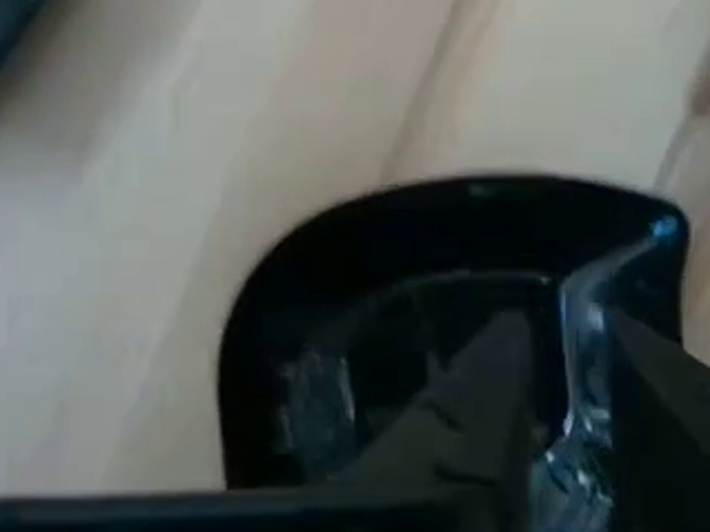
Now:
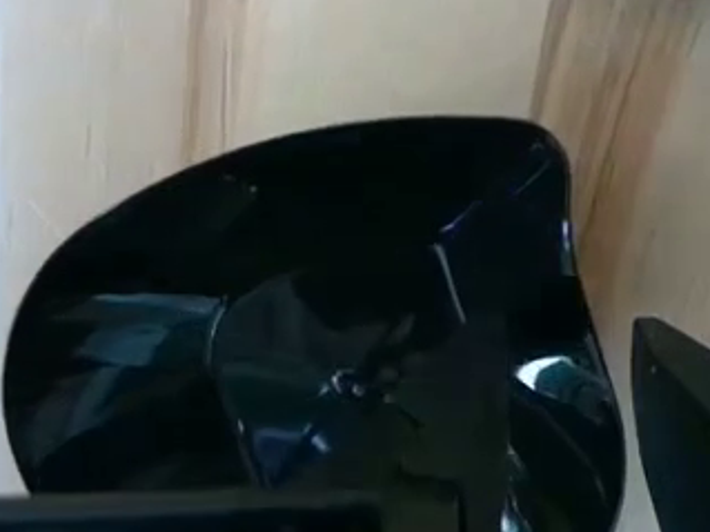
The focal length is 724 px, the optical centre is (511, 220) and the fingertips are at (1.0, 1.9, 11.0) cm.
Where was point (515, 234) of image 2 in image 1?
[632, 280]
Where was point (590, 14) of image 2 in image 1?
[702, 146]
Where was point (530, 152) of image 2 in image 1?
[652, 227]
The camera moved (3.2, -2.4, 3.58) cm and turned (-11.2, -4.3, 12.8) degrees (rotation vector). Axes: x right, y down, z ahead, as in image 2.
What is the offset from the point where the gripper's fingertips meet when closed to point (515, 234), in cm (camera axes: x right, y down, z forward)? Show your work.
Same point in image 1: (632, 280)
Lens distortion: small
With the camera's turn undone = (632, 280) rotated by (11.2, 4.3, -12.8) degrees = (684, 104)
Shift in x = 684 − 515 = 169 px
Pixels from centre = 684 − 511 = 173 px
Depth = (focal length × move right − pixels from centre × move ahead) ÷ shift = (724 × 3.2 − 173 × 3.58) ÷ 169 = (2316.8 − 619.34) ÷ 169 = 1697.46 ÷ 169 = 10.0 cm
Right of the camera = (x − centre x) × depth ÷ focal length = (515 − 511) × 10.0 ÷ 724 = 0.1 cm
Down from the camera = (y − centre y) × depth ÷ focal length = (234 − 220) × 10.0 ÷ 724 = 0.2 cm
From the fingertips = (right, down, depth) − fingertips = (0.1, 0.2, 10.0) − (1.0, 1.9, 11.0) = (-0.9, -1.7, -1.0) cm
Would closing now pinch that exact spot? no
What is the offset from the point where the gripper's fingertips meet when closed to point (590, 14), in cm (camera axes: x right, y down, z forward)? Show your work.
Same point in image 1: (702, 146)
Lens distortion: small
With the camera's turn undone = (702, 146) rotated by (11.2, 4.3, -12.8) degrees = (732, -55)
Shift in x = 732 − 590 = 142 px
Pixels from centre = 732 − 511 = 221 px
Depth = (focal length × move right − pixels from centre × move ahead) ÷ shift = (724 × 3.2 − 221 × 3.58) ÷ 142 = (2316.8 − 791.18) ÷ 142 = 1525.62 ÷ 142 = 10.7 cm
Right of the camera = (x − centre x) × depth ÷ focal length = (590 − 511) × 10.7 ÷ 724 = 1.2 cm
Down from the camera = (y − centre y) × depth ÷ focal length = (14 − 220) × 10.7 ÷ 724 = -3.0 cm
From the fingertips = (right, down, depth) − fingertips = (1.2, -3.0, 10.7) − (1.0, 1.9, 11.0) = (0.2, -4.9, -0.3) cm
Would closing now pinch that exact spot? no
